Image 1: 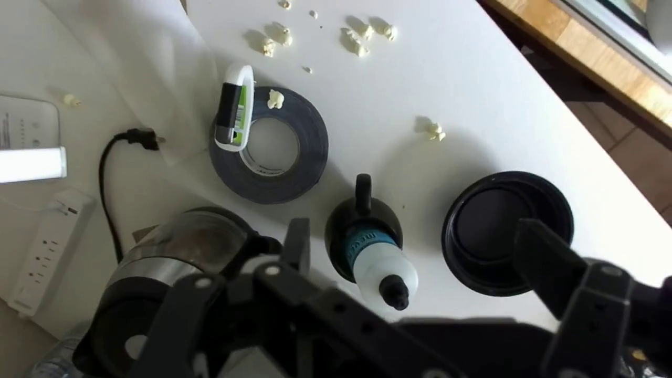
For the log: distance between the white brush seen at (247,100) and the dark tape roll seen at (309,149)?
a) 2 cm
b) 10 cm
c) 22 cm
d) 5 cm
b
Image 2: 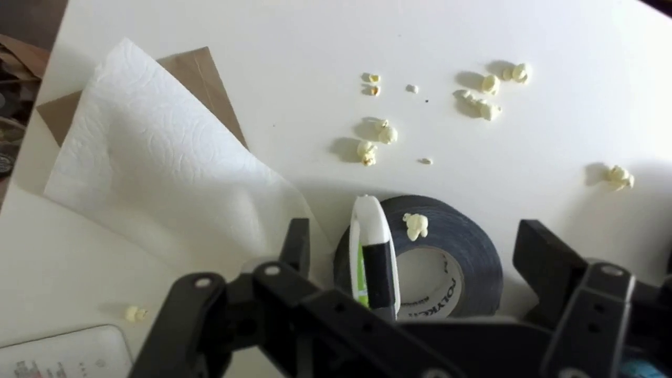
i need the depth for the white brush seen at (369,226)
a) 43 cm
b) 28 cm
b
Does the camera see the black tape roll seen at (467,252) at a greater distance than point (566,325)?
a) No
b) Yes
b
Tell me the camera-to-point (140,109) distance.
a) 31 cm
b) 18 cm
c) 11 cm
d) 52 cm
a
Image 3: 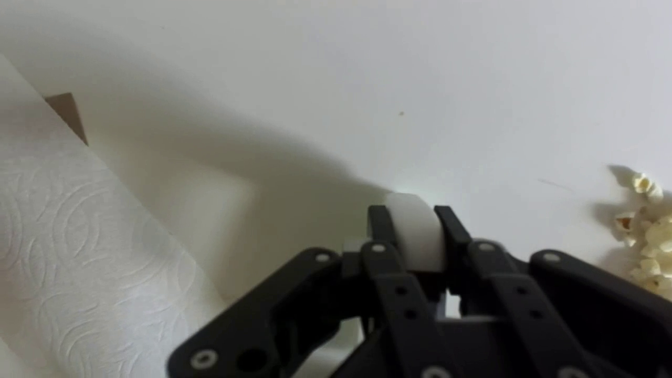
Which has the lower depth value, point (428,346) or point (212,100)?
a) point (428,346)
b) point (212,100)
a
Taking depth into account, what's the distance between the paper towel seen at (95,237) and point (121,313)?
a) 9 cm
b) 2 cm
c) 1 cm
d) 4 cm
d
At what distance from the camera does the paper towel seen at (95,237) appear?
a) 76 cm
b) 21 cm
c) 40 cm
b
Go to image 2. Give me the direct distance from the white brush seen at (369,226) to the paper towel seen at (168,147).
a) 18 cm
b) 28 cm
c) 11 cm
a
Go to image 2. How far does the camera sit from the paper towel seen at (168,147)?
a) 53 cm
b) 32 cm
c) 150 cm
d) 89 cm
b
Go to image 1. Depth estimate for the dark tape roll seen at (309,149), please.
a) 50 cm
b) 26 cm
a
